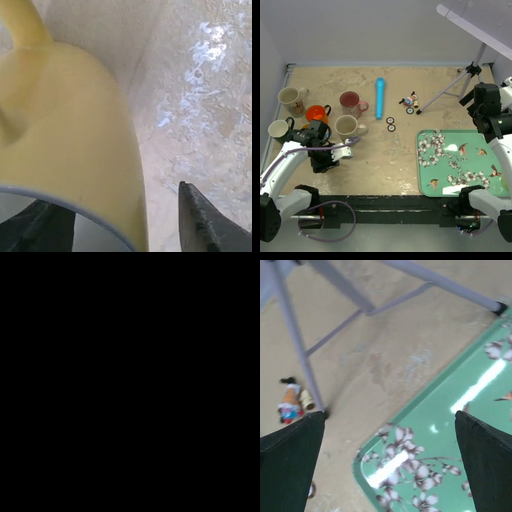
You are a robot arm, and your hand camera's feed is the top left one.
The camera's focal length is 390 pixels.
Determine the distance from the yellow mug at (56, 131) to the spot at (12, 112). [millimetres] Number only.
12
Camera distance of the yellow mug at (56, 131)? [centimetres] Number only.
10.5
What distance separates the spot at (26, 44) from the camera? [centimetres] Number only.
14.5
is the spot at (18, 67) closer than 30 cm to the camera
Yes
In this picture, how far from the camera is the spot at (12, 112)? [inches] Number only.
4.1
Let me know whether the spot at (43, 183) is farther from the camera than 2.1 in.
Yes
